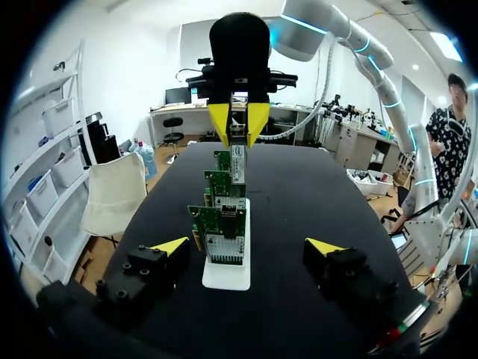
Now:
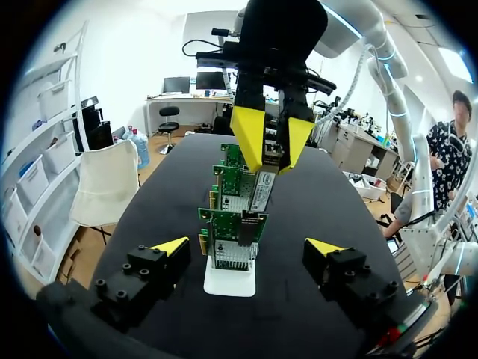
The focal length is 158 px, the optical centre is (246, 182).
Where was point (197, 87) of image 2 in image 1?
[199, 97]
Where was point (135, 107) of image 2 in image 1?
[139, 120]
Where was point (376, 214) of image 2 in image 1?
[384, 209]
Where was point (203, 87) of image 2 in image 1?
[205, 96]
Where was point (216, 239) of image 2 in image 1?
[206, 234]
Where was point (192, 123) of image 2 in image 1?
[197, 132]
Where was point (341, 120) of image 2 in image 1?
[343, 118]
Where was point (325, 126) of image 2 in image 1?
[327, 125]
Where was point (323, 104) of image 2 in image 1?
[324, 104]
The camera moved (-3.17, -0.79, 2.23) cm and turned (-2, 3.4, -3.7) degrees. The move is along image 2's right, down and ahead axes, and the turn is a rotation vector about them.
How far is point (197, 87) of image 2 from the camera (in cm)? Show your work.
In image 1: (199, 97)
Lens distortion: too large to triangulate
Depth ≈ 223.7 cm
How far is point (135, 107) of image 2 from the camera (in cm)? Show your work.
In image 1: (139, 120)
Lens distortion: too large to triangulate
Depth ≈ 186.9 cm
